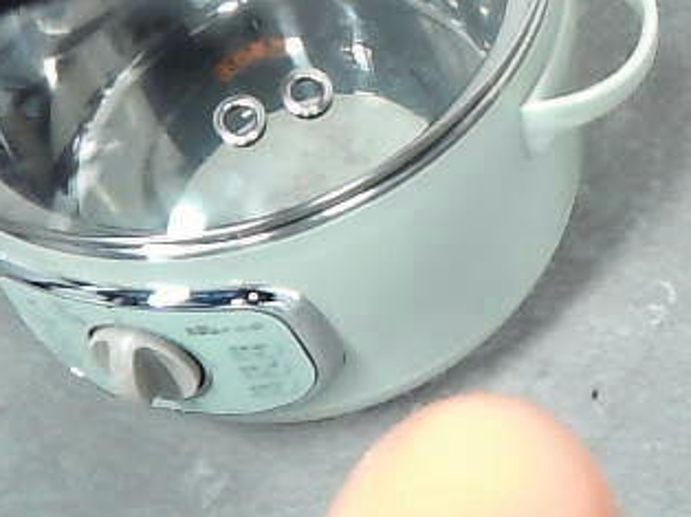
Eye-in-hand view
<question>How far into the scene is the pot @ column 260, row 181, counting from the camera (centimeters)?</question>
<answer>45.3 cm</answer>
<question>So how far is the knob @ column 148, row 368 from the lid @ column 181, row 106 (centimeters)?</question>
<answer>17.9 cm</answer>
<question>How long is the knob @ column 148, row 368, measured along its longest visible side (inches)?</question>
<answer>1.6 in</answer>
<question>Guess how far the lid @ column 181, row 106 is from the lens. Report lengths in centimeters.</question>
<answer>46.5 cm</answer>
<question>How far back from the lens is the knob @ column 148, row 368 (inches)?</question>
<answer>13.4 in</answer>
